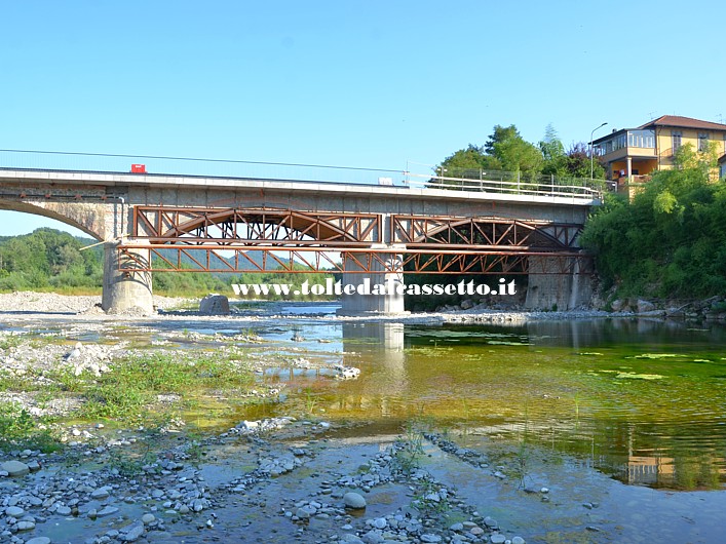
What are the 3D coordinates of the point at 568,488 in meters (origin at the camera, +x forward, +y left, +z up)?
(5.75, -1.96, -2.07)

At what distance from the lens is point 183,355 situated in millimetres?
15140

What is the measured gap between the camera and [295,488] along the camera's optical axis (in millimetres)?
5643

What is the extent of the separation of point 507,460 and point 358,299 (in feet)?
115

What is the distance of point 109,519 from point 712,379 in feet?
39.9

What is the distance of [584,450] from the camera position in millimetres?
7079

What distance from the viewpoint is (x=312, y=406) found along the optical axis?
9386mm

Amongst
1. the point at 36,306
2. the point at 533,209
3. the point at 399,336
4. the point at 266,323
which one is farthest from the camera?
the point at 36,306

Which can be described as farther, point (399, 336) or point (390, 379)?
point (399, 336)

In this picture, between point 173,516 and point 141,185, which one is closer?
point 173,516

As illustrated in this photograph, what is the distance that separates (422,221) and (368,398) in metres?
30.4

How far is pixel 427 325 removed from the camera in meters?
31.5

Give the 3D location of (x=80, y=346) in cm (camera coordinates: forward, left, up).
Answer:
(1428, 689, -182)

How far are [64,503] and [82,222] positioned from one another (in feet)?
101

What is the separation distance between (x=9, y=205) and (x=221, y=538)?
34297 mm

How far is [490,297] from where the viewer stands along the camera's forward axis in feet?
188

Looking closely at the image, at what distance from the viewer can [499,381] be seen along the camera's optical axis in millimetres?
12381

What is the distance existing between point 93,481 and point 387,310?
3447 centimetres

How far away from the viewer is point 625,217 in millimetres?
40843

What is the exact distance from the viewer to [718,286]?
33775 millimetres

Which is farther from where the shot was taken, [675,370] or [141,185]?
[141,185]

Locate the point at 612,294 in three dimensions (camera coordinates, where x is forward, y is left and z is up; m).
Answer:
(42.24, -17.50, -1.55)

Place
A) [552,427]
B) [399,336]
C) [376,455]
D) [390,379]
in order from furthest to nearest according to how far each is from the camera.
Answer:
[399,336] > [390,379] > [552,427] > [376,455]
